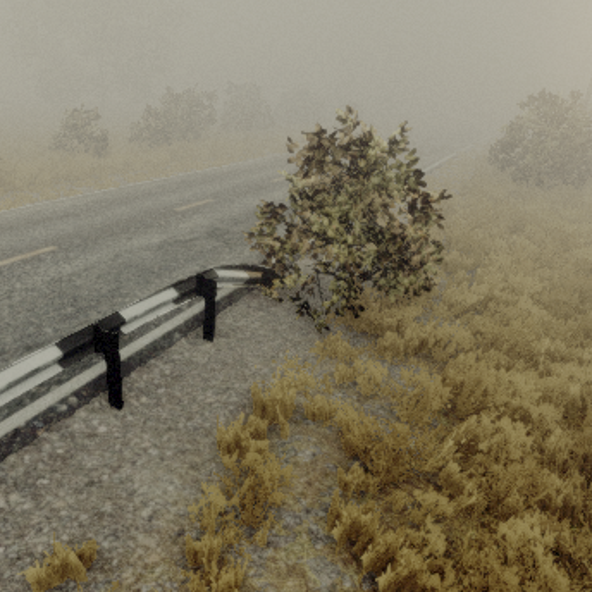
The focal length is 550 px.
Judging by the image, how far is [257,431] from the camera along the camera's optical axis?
5273 millimetres

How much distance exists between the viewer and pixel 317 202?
24.8 ft

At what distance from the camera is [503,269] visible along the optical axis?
33.7 ft

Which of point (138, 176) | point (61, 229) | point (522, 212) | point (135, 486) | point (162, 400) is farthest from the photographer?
point (138, 176)

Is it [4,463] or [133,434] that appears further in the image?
[133,434]

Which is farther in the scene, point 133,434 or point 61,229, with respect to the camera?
point 61,229

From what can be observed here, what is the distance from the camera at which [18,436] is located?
4.88 m

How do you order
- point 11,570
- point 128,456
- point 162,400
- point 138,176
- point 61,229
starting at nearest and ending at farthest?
1. point 11,570
2. point 128,456
3. point 162,400
4. point 61,229
5. point 138,176

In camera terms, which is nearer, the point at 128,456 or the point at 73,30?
the point at 128,456

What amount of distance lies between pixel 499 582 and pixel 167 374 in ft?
13.5

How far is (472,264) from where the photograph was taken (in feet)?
37.2

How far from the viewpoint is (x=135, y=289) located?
8365 millimetres

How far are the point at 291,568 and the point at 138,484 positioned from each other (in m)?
1.53

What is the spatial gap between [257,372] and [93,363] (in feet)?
6.25

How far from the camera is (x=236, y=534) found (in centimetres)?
411

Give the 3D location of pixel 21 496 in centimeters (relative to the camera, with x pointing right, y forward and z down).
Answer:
(-225, 429, 164)

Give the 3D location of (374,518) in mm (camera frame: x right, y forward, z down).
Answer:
(565, 3984, 1645)

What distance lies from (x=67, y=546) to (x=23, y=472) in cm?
130
